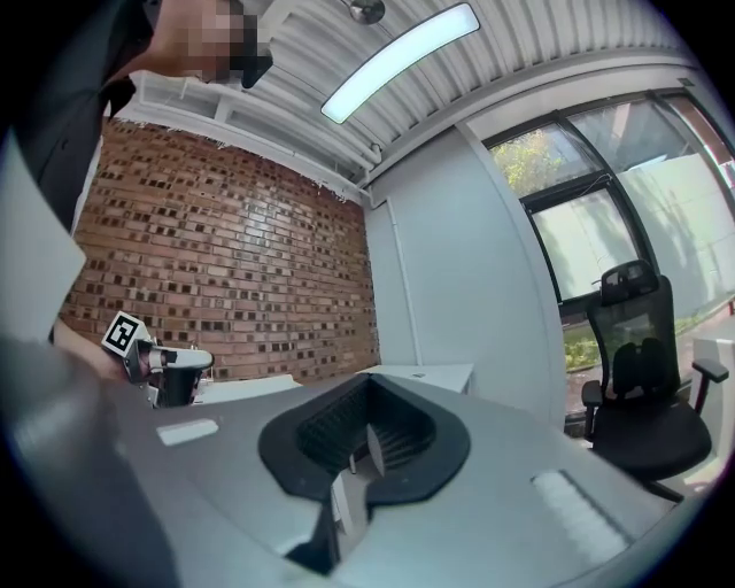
Operator: Tell me the distance between the camera and pixel column 442, row 381.
Robot: 768 mm
Operator: In this picture, how far from the camera is pixel column 494, row 392?
Robot: 868 mm
Operator: Estimate the distance that separates pixel column 494, row 392 and pixel column 270, row 249.
Robot: 1724 mm
Operator: Report the depth value at pixel column 492, row 152.
Robot: 1175 mm
Operator: Find the depth of pixel column 270, row 249.
Robot: 1041 mm
Operator: Quick one: depth of pixel column 503, row 258?
Robot: 940 mm
Operator: depth from camera for pixel column 324, row 196
Robot: 1524 mm
